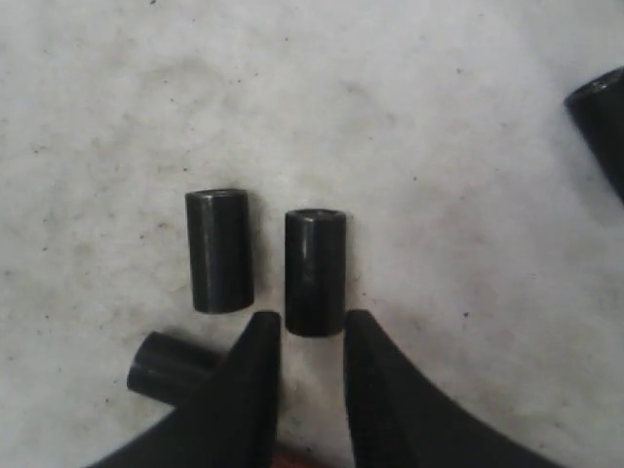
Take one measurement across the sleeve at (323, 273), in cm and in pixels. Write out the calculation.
Physical span ~ 1.7 cm
Edges: (285, 273), (345, 273)
Apparent span = 345 - 285 = 60 px
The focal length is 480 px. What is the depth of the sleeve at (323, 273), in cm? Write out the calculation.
Depth = focal length * physical span / apparent span = 480 * 1.7 / 60 = 13.6 cm
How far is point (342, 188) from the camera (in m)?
0.142
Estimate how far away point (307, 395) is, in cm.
15.1
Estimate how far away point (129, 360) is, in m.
0.154
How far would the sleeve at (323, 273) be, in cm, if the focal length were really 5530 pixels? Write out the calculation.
Depth = focal length * physical span / apparent span = 5530 * 1.7 / 60 = 156.7 cm
